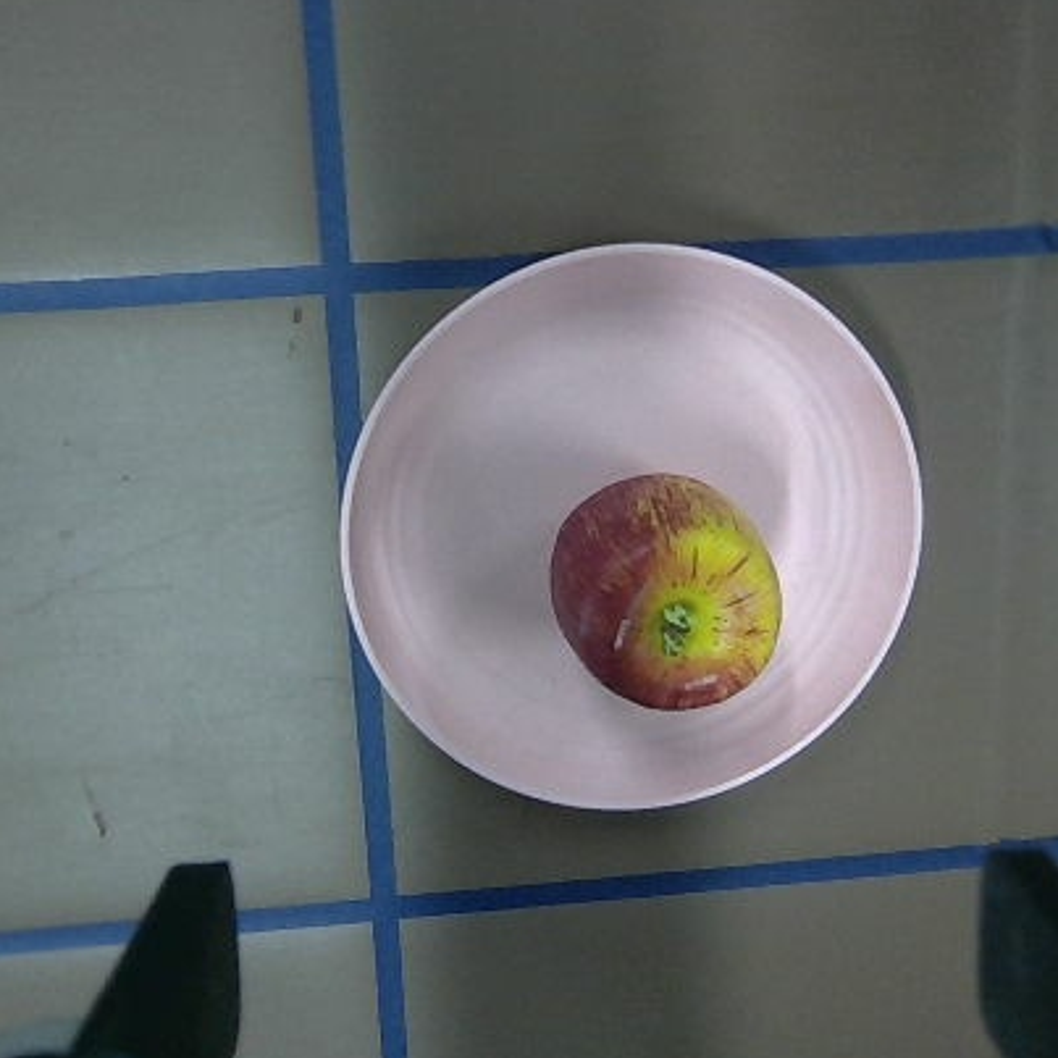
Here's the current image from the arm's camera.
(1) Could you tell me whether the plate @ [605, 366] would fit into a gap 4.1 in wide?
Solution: no
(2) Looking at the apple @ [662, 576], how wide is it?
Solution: 2.6 in
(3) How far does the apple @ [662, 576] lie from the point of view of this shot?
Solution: 13.7 in
